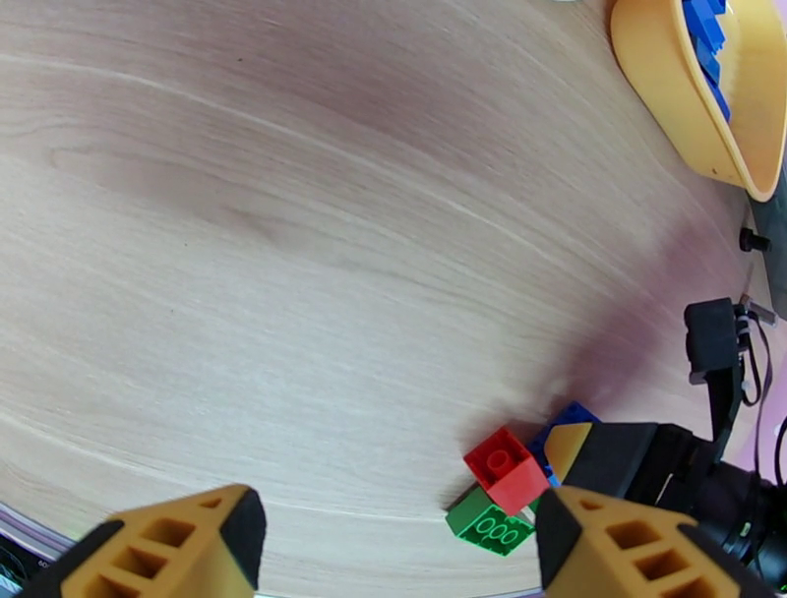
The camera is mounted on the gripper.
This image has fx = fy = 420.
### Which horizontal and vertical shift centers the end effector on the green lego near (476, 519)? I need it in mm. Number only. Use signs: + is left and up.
(-46, -129)

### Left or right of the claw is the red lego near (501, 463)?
right

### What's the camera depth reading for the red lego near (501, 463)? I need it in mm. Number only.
219

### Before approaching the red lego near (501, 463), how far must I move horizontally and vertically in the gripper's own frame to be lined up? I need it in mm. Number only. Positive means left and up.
(-57, -95)

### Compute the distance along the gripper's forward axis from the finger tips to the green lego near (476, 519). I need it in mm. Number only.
79

